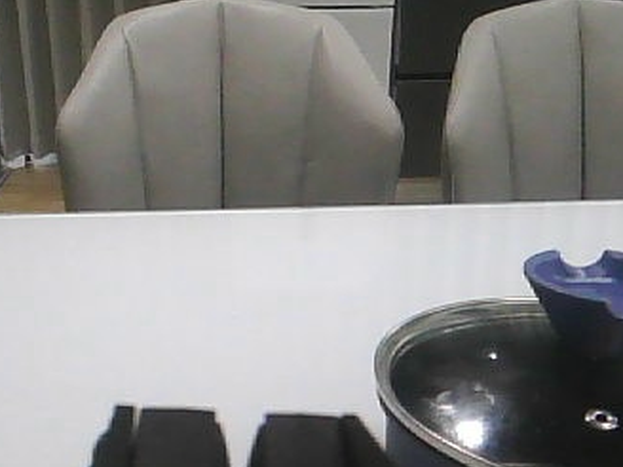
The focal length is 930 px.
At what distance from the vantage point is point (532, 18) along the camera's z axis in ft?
4.662

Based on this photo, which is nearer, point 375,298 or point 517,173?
point 375,298

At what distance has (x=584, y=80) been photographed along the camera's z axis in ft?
4.717

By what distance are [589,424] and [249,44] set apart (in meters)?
1.126

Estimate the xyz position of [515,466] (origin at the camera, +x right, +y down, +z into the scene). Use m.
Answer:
(0.069, 0.079, 0.323)

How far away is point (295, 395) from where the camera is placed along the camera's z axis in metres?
0.559

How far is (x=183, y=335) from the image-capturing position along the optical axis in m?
0.637

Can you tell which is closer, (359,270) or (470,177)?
(359,270)

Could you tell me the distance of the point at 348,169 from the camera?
53.01 inches

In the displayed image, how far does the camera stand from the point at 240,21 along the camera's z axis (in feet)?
4.598

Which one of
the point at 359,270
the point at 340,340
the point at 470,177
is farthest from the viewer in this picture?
the point at 470,177

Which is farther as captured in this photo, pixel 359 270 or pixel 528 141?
pixel 528 141

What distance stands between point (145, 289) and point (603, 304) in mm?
436

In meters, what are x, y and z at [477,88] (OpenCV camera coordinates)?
(0.233, -0.204, 1.340)

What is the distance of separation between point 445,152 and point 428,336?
896 millimetres

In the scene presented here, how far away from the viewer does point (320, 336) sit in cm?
64.0

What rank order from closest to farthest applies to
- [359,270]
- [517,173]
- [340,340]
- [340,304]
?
[340,340], [340,304], [359,270], [517,173]

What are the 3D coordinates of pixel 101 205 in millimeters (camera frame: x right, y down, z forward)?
(-295, -39, 1295)

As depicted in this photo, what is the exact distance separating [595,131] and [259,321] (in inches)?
36.33

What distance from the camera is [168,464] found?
101mm

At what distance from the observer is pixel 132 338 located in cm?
62.8

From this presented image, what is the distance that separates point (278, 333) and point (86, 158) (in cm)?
70.7

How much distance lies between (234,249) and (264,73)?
634 mm
